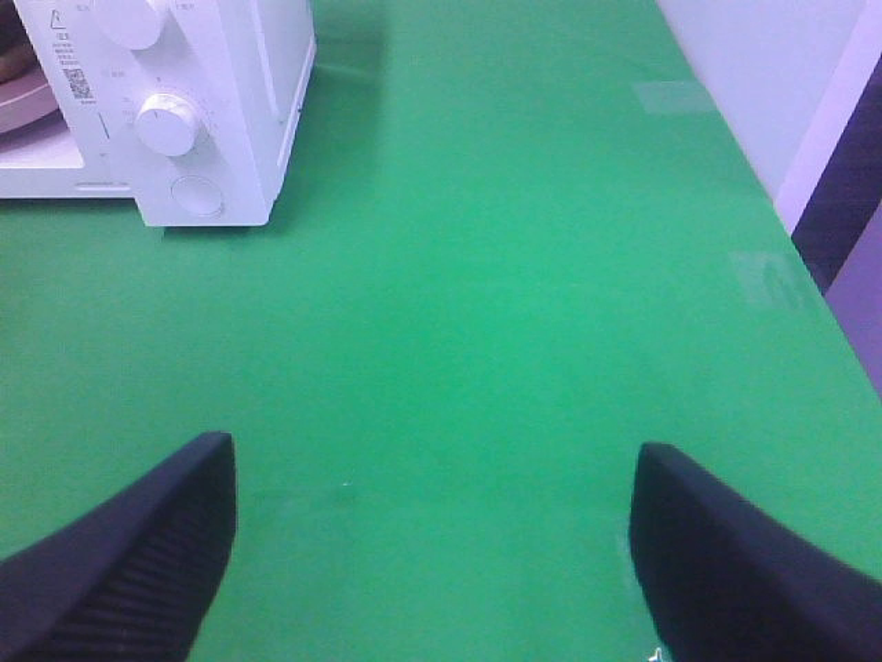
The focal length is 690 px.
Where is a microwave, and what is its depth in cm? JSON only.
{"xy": [163, 104], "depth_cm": 42.7}
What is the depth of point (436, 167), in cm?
57.8
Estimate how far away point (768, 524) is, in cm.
9.3
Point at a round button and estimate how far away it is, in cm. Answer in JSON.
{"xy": [197, 193], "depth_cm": 48.5}
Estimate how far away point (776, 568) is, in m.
0.081
